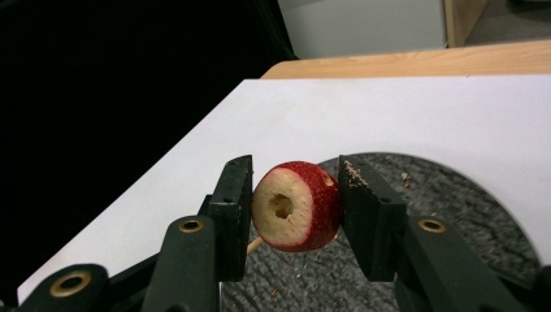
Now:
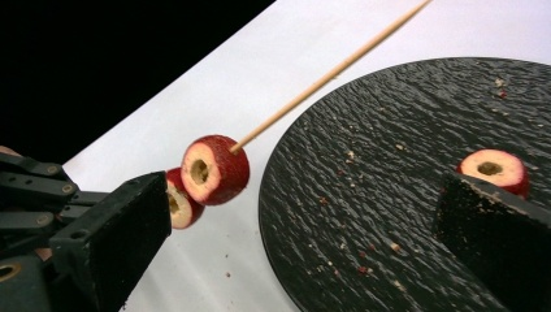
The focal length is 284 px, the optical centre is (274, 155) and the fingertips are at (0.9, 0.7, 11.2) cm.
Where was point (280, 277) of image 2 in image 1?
out of view
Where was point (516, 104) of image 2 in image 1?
[416, 194]
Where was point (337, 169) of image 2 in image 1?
[286, 260]
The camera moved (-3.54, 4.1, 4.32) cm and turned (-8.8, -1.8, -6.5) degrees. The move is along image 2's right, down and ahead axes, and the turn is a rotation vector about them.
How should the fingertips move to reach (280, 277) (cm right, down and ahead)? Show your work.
Match in image 1: out of view, so can't triangulate
Depth by eye ≈ 15.4 cm
Right of the camera = (x - centre x) · depth / focal length = (280 - 274) · 15.4 / 284 = 0.3 cm
Down from the camera = (y - centre y) · depth / focal length = (277 - 155) · 15.4 / 284 = 6.6 cm
Offset = (right, down, depth) - fingertips = (0.3, 6.6, 15.4) - (0.9, 0.7, 11.2) = (-0.6, 5.9, 4.2) cm
Would the fingertips close on that exact spot? no
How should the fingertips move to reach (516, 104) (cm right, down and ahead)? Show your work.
Match in image 1: (416, 194)
Lens distortion: small
Corrected for the turn = (416, 194) rotated by (8.8, 1.8, 6.5) degrees = (422, 167)
Shift in x = 422 - 516 = -94 px
Pixels from centre = 422 - 274 = 148 px
Depth = (focal length · move right - pixels from centre · move ahead) / shift = (284 · (-3.54) - 148 · 4.32) / (-94) = (-1005.36 - 639.36) / (-94) = -1644.72 / (-94) = 17.5 cm
Right of the camera ≈ 15.1 cm
Down from the camera ≈ -3.2 cm
Offset = (right, down, depth) - fingertips = (15.1, -3.2, 17.5) - (0.9, 0.7, 11.2) = (14.2, -3.9, 6.3) cm
Would the fingertips close on that exact spot? no
